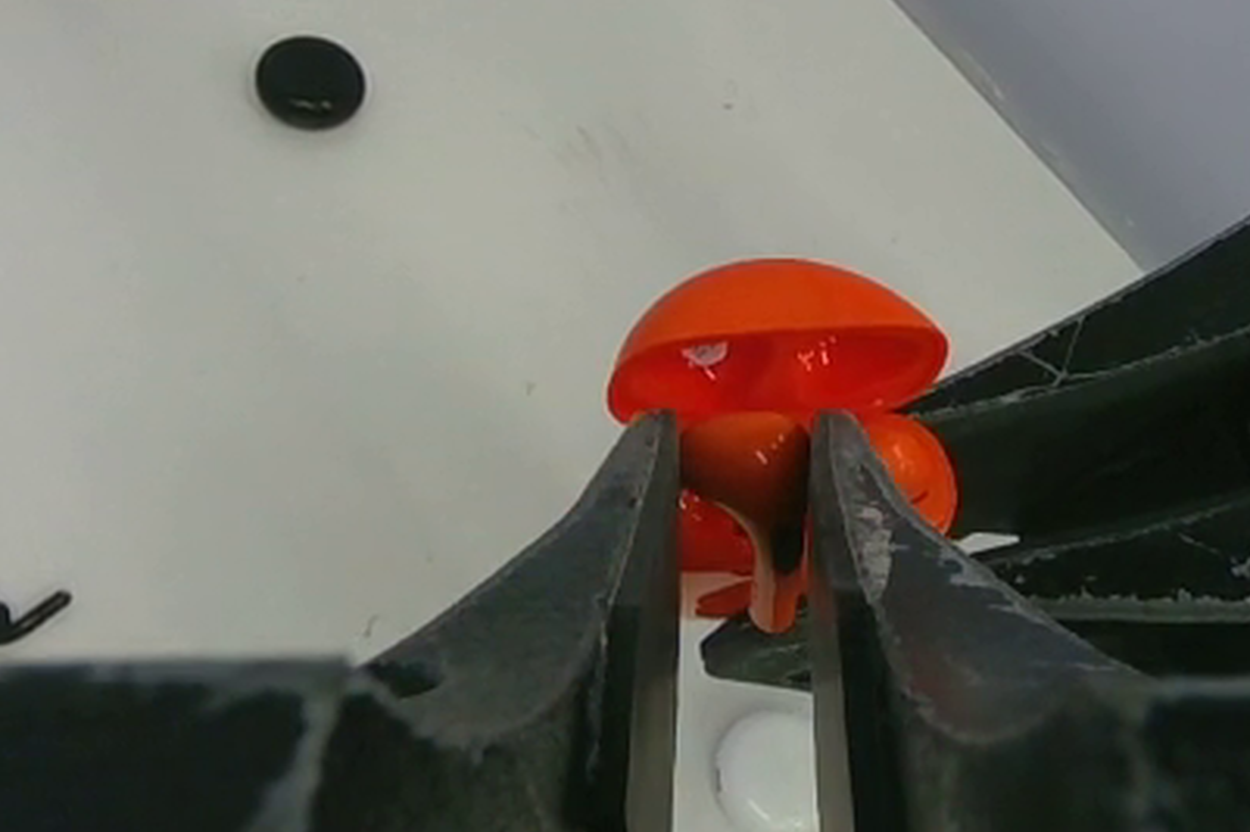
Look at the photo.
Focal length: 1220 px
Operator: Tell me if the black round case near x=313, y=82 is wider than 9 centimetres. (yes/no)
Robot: no
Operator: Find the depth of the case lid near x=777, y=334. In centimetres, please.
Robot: 15.8
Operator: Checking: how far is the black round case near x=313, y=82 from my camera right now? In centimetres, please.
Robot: 56.1
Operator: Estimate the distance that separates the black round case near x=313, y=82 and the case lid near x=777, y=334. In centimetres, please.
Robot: 46.5
